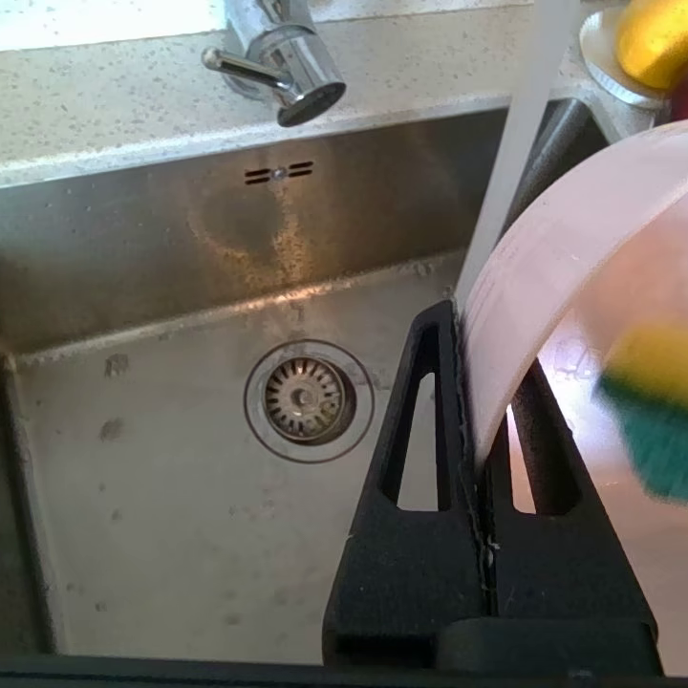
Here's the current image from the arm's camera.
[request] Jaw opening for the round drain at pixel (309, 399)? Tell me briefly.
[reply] Probably around 11.9 cm.
